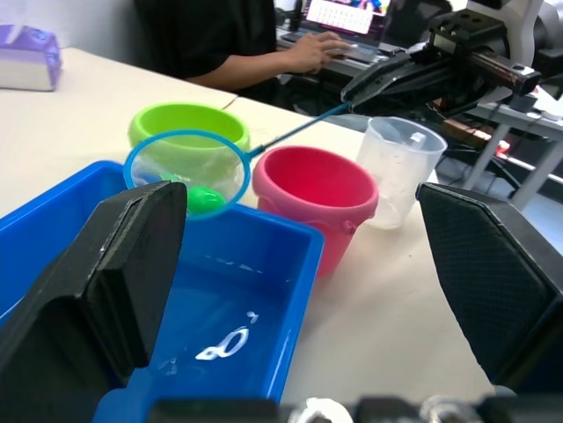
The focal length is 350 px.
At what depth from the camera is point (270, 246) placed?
0.268 metres

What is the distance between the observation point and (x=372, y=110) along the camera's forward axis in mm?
223

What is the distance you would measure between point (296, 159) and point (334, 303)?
0.145 meters

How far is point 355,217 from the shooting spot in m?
0.285

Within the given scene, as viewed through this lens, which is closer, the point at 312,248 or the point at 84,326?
the point at 84,326

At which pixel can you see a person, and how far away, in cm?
(264, 44), 94.8 cm

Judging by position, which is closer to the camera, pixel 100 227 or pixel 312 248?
pixel 100 227

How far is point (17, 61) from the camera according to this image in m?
0.530

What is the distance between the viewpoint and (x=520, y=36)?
0.709ft

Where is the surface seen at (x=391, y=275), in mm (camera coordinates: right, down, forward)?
(115, 64, 354)

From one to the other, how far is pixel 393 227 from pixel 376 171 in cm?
8.2

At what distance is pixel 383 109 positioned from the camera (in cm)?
22.2

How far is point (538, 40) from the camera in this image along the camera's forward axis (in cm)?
23.6

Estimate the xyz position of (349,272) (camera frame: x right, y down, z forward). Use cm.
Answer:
(7.0, 5.9, 34.2)

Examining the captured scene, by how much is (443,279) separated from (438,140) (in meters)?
0.375

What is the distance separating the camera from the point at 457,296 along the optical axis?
8.1 centimetres

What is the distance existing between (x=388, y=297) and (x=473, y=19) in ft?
0.754

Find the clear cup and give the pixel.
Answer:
(399, 173)

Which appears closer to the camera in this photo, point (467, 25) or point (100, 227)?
point (100, 227)
